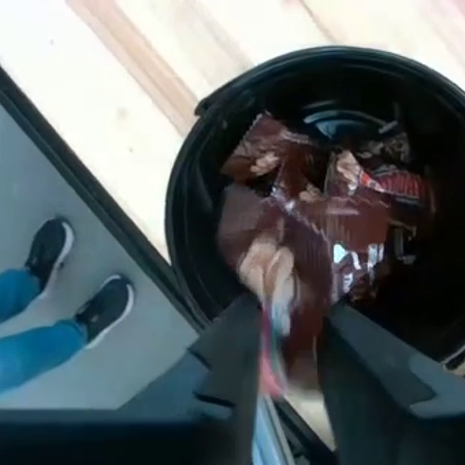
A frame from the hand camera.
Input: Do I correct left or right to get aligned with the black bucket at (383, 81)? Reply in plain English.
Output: Relative to my fingers, the black bucket at (383, 81) is on my right.
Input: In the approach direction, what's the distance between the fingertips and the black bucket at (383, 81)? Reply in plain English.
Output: Measured along the approach axis, the fingertips are short of the black bucket at (383, 81) by 4.3 inches.
